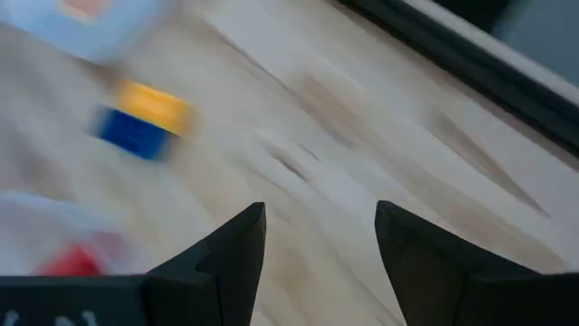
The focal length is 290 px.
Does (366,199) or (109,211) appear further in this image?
(109,211)

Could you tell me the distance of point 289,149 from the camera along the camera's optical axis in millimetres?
262

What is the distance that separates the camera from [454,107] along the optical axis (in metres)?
0.240

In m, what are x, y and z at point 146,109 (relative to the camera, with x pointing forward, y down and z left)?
(0.280, -0.054, 0.142)

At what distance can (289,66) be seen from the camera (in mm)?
281

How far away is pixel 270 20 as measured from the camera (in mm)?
298

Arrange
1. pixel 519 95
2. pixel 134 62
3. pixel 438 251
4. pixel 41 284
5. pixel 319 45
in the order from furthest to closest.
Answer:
pixel 134 62 > pixel 319 45 > pixel 519 95 > pixel 438 251 > pixel 41 284

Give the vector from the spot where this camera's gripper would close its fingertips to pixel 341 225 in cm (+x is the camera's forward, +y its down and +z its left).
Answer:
(12.9, 3.1, -2.8)

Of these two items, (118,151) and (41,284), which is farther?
(118,151)

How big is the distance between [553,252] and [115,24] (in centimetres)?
43.2

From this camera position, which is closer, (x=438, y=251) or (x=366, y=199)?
(x=438, y=251)

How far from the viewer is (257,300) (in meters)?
0.239

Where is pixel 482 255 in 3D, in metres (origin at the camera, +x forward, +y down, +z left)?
(0.065, 0.020, -0.042)

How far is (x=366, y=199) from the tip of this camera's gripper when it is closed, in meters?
0.139

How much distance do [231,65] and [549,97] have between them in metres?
0.270

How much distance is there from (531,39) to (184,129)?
0.314 meters

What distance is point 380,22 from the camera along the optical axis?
0.266 m

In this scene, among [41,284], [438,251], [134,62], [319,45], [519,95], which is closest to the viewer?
[41,284]

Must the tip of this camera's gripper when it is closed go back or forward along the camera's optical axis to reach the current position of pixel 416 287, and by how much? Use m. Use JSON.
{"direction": "back", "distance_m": 0.032}

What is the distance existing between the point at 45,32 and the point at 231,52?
16.8 centimetres

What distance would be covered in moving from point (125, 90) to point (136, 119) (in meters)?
0.065

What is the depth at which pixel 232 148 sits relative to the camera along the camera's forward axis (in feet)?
0.902

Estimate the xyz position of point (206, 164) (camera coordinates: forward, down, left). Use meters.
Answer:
(0.276, -0.001, 0.083)

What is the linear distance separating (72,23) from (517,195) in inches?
16.15

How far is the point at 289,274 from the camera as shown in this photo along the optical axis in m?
0.238

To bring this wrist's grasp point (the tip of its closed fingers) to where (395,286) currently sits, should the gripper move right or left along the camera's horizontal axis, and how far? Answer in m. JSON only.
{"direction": "right", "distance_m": 0.021}

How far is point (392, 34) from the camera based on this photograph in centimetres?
26.5
